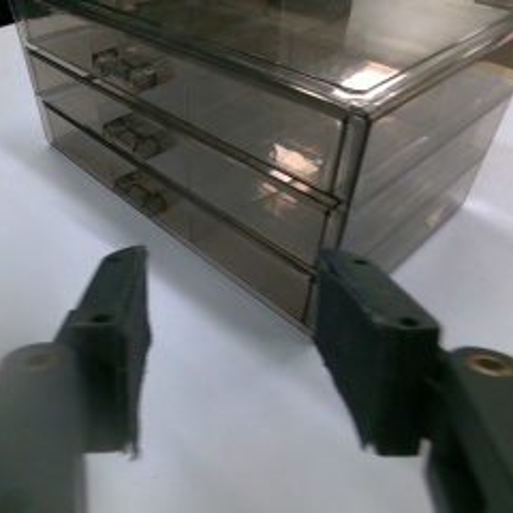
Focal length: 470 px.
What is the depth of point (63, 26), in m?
0.235
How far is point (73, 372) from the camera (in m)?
0.068
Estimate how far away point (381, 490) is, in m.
0.151
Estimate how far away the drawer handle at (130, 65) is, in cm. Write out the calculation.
Physical size ≈ 1.6 cm
Edge pixels: (124, 83), (137, 51)
Size in pixels = sqrt((137 - 124)^2 + (83 - 51)^2) = 35 px
Distance from the camera = focal length * physical size / size in pixels = 470 * 1.6 / 35 = 21.5 cm
